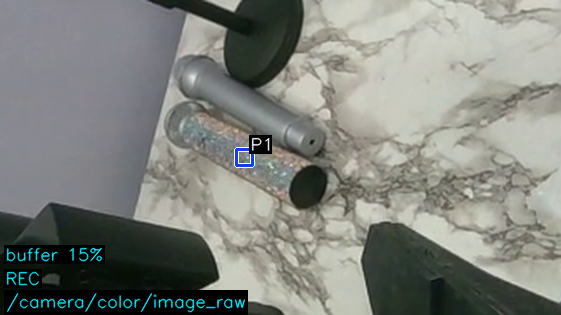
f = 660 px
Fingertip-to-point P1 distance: 43 centimeters.
